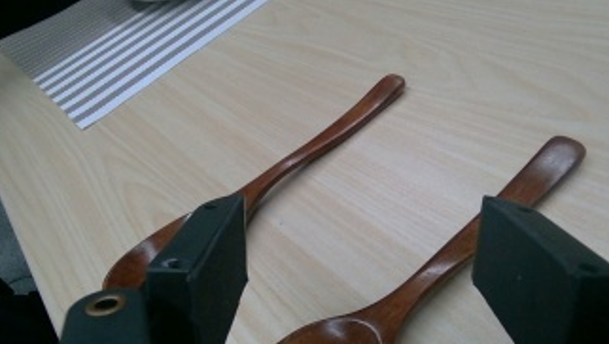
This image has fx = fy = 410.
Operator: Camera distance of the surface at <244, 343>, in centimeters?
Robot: roughly 16 cm
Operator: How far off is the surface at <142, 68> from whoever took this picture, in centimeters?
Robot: roughly 36 cm
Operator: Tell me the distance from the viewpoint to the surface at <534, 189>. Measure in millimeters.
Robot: roughly 163 mm
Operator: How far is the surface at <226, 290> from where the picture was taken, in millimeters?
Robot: roughly 84 mm
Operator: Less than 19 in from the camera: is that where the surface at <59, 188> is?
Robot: yes
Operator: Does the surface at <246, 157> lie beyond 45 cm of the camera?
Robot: no
